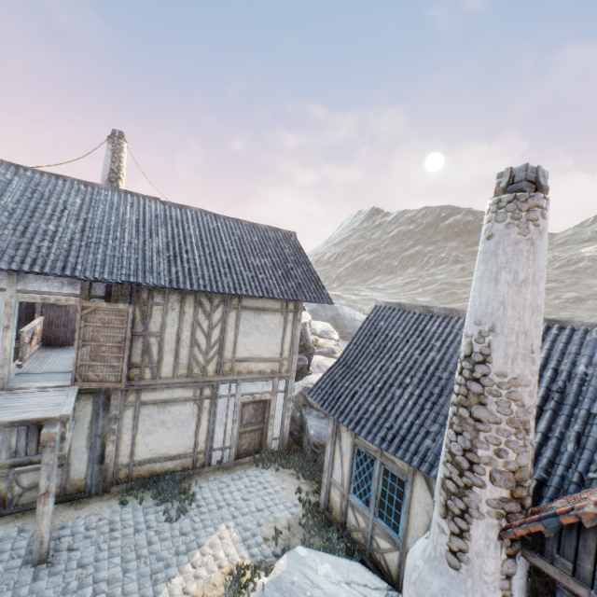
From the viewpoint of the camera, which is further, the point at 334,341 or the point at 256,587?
the point at 334,341

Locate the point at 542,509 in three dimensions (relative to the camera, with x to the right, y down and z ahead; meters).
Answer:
(3.12, 2.70, 3.82)

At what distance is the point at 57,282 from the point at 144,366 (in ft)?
9.91

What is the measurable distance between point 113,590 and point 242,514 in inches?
121

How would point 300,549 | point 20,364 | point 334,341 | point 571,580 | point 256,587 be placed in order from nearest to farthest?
point 571,580, point 256,587, point 300,549, point 20,364, point 334,341

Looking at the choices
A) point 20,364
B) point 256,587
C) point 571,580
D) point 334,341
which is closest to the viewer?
point 571,580

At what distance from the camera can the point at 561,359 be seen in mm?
5457

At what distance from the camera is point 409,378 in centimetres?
713

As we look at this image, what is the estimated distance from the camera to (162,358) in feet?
28.8

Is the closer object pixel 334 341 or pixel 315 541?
pixel 315 541

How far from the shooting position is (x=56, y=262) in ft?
23.2

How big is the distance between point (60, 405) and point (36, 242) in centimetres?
394

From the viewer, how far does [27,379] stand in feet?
26.6

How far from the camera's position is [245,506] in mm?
8297

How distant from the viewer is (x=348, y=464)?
7715mm

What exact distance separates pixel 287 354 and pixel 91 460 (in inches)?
251

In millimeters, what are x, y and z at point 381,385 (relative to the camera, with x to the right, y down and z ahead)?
(2085, 2178, 7453)

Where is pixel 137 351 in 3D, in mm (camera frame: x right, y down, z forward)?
(-4531, 1484, 8406)

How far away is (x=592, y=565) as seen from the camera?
3289mm

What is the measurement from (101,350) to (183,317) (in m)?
2.20

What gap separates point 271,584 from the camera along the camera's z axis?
586 cm

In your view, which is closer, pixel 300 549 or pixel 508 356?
pixel 508 356

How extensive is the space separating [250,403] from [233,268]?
15.5 ft
